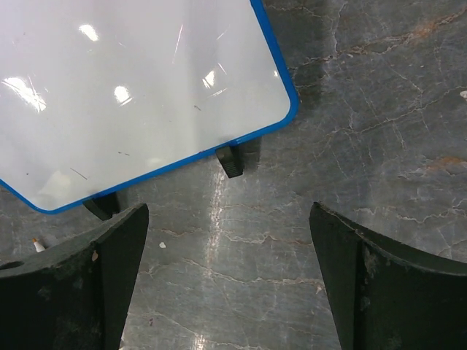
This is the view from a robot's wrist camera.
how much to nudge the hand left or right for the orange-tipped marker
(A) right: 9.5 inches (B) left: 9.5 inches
B
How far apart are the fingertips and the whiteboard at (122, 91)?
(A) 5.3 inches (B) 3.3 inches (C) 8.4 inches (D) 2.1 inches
A
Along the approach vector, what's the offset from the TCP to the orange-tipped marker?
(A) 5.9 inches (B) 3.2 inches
B
